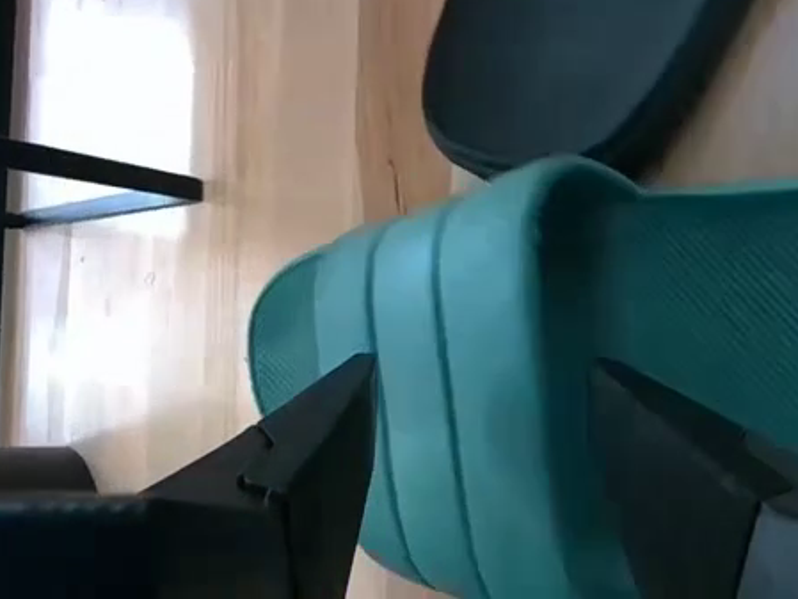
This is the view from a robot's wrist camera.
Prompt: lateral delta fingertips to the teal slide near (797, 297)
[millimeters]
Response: 62 millimeters to the right, more or less.

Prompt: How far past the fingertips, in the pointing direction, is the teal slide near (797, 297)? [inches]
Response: Roughly 0.4 inches ahead of the tips.

